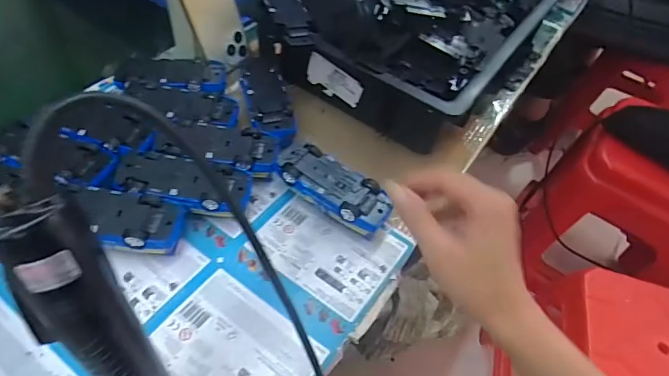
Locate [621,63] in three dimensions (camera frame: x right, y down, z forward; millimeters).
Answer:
(958, -416, 1479)

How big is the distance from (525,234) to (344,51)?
2.939 ft

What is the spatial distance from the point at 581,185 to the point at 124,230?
3.096ft

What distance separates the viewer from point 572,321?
0.83 meters

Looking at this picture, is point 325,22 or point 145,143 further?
point 325,22

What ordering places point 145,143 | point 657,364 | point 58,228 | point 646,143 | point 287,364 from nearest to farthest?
1. point 58,228
2. point 287,364
3. point 145,143
4. point 657,364
5. point 646,143

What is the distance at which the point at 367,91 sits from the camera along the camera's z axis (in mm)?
537

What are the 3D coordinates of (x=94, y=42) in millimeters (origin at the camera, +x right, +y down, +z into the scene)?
(-455, -276, 840)

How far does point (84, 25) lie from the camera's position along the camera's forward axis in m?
0.82

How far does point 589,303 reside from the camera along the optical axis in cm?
81.5

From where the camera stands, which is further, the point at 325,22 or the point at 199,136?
the point at 325,22

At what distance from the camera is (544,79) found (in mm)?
1594

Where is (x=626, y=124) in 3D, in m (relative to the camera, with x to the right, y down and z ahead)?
(0.682, -0.149, 1.035)

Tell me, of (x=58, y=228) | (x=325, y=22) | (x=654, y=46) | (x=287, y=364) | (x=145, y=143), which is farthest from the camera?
(x=654, y=46)

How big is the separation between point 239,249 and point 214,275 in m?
0.04

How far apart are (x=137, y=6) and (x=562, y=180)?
0.95 metres

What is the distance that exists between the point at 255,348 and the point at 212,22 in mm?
413

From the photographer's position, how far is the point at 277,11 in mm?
542

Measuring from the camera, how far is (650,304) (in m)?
0.81

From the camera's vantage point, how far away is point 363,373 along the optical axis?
3.413 feet

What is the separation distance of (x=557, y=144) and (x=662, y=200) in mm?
642

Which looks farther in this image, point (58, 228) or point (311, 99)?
point (311, 99)

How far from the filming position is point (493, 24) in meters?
0.59
